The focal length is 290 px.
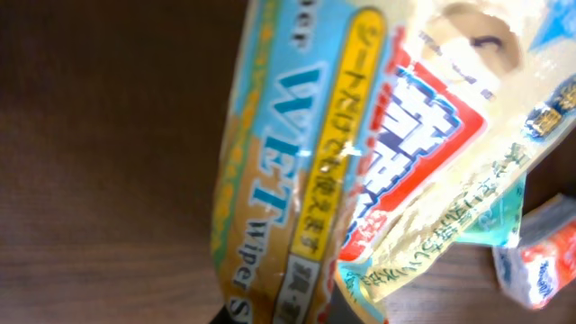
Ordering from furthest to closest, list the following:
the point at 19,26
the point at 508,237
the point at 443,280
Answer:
1. the point at 443,280
2. the point at 508,237
3. the point at 19,26

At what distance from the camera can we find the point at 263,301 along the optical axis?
2.46 inches

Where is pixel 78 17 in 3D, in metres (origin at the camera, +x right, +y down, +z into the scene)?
(-0.104, -0.072, 0.144)

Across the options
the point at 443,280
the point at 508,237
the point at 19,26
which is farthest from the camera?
the point at 443,280

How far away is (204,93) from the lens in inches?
6.35

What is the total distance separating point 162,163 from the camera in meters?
0.158

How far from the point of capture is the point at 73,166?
0.484 ft

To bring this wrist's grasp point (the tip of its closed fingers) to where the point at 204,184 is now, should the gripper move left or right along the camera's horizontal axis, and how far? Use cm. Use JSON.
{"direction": "left", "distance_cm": 4.6}

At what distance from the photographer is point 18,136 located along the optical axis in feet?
0.462

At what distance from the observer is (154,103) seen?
155 millimetres

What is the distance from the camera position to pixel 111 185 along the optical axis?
152 mm

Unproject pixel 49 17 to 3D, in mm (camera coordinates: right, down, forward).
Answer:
(-116, -71, 141)

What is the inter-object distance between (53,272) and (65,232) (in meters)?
0.021

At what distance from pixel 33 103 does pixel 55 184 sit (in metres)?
0.041

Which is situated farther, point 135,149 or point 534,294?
point 534,294

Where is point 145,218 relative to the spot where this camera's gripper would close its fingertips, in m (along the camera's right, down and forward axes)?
(-0.076, -0.004, 0.062)

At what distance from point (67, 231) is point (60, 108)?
0.063 m

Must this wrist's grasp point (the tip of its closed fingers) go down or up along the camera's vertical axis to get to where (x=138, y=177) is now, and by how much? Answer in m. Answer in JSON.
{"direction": "up", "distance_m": 0.026}

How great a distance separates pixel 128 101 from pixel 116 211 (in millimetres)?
58

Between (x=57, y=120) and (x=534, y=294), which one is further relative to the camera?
(x=534, y=294)

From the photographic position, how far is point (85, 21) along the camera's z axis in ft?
0.475

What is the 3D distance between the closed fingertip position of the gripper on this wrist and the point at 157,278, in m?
0.102

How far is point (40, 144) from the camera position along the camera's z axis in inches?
5.64

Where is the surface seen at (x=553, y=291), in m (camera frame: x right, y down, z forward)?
(0.186, 0.090, 0.203)

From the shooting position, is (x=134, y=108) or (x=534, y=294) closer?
(x=134, y=108)

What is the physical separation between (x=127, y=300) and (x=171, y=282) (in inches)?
0.95

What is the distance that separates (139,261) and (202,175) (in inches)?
2.27
